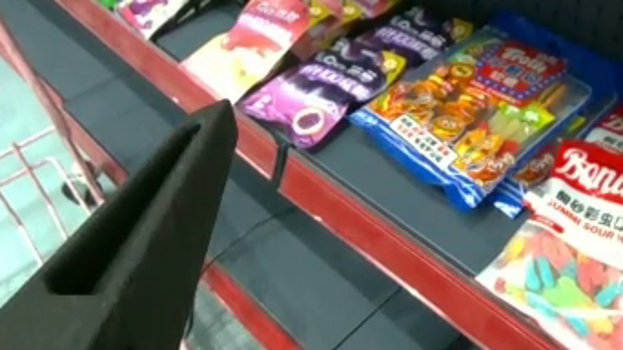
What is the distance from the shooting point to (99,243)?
0.308 feet

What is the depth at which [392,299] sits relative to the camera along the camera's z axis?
0.924 metres

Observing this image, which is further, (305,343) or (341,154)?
(305,343)

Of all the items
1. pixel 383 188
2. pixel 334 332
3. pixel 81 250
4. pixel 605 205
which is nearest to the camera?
pixel 81 250

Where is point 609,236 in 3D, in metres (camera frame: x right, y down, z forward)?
(0.229, 0.048, 0.435)

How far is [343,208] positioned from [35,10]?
51.43 inches

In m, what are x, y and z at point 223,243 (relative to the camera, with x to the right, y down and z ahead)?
(-0.140, 0.115, 1.072)

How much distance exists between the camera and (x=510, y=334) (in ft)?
1.467

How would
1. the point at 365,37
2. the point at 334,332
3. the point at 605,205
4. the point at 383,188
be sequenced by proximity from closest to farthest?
the point at 605,205, the point at 383,188, the point at 365,37, the point at 334,332

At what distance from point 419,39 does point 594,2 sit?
0.195 m

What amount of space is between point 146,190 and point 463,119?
0.478 metres

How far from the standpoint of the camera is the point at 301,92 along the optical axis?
2.098ft

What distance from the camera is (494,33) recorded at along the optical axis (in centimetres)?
62.8

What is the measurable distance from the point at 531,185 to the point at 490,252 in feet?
0.245

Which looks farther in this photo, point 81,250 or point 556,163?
point 556,163

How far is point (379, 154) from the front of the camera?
57.7cm

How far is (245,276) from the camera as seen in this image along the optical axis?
39.96 inches

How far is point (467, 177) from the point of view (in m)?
0.502

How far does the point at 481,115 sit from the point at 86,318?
19.94 inches

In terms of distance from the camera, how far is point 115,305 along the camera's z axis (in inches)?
3.29

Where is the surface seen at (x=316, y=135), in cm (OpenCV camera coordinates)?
(0.8, -3.8, 59.7)

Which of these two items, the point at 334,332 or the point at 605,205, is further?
the point at 334,332

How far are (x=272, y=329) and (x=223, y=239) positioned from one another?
0.641 feet
